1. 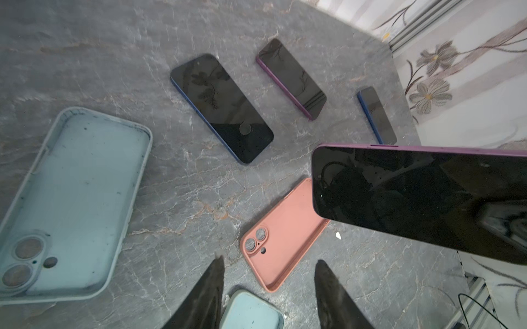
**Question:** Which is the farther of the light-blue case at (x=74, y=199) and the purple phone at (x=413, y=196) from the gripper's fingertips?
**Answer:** the light-blue case

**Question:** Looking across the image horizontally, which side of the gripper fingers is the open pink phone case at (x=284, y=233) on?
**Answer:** right

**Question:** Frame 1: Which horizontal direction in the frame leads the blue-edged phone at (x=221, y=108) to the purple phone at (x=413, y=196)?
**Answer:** right

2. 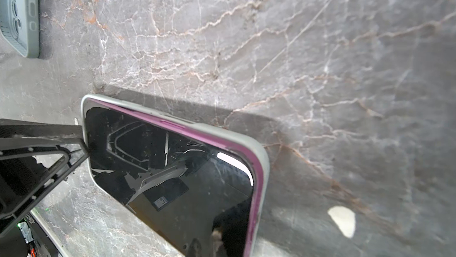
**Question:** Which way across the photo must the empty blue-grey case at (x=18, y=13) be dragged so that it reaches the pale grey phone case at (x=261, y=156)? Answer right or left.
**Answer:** right

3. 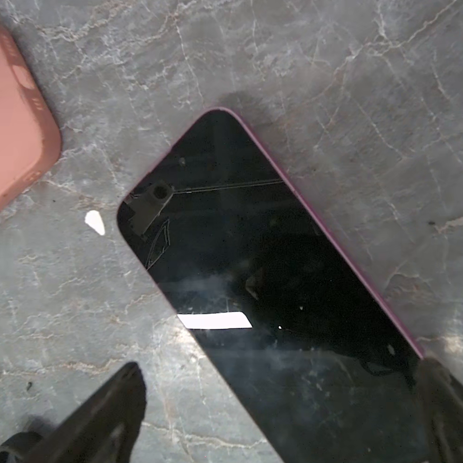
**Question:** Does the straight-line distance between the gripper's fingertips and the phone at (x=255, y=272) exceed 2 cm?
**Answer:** yes

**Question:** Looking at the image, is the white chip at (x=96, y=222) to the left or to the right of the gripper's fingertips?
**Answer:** left

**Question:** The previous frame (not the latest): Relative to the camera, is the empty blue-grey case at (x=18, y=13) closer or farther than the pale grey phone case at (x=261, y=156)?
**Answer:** farther

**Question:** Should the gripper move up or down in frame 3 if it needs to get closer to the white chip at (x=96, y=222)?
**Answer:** up

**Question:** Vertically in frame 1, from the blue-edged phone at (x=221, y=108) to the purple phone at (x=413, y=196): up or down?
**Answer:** down

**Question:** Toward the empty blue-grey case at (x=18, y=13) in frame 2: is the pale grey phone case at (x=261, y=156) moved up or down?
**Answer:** up

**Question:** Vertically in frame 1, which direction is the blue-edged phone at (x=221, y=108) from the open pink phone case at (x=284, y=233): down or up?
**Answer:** up

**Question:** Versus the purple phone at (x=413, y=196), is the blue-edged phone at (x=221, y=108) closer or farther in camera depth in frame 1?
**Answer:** farther

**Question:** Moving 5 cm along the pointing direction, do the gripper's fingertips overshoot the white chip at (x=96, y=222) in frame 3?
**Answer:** no

